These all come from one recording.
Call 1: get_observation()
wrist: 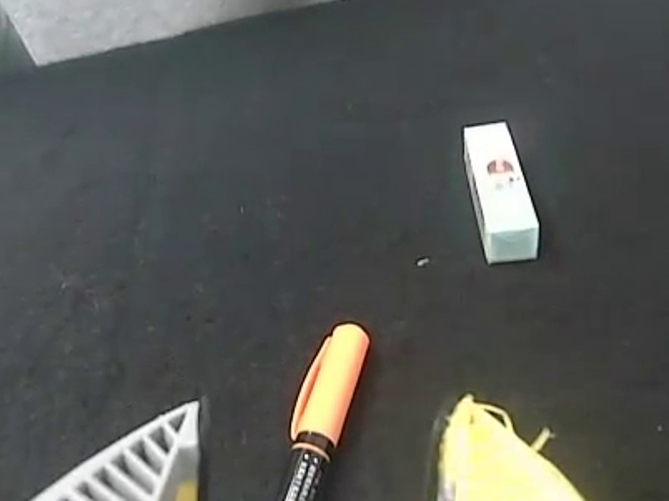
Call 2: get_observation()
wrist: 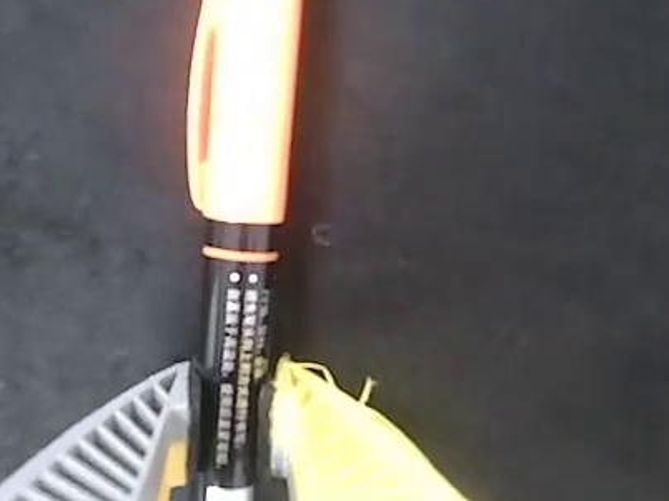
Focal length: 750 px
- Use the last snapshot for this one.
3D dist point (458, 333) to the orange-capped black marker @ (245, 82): 60 mm.
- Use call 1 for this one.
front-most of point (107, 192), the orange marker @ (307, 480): The orange marker @ (307, 480).
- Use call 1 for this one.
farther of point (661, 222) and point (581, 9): Point (581, 9).
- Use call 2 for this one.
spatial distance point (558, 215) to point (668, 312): 26 mm.
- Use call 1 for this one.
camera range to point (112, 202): 341 mm.
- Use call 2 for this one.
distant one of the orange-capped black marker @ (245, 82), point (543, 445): Point (543, 445).
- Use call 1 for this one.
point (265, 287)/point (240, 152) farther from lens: Point (240, 152).
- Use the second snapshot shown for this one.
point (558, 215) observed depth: 139 mm.
